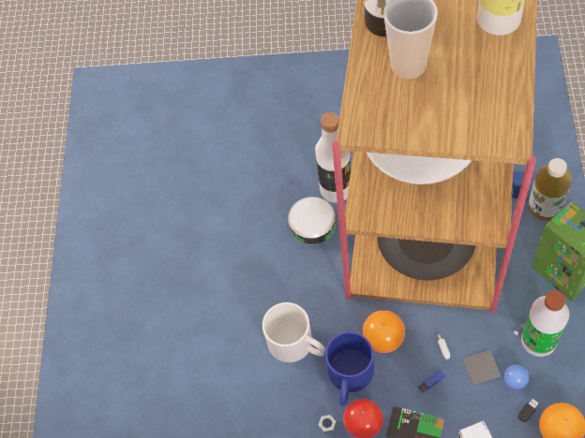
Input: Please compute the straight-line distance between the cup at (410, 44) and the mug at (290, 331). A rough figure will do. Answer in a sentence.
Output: It comes to 2 ft.
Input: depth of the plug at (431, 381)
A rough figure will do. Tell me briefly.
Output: Depth: 5 ft.
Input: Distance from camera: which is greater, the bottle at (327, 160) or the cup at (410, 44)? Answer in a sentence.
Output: The bottle is more distant.
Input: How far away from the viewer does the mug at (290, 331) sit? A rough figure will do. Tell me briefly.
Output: Depth: 5 ft.
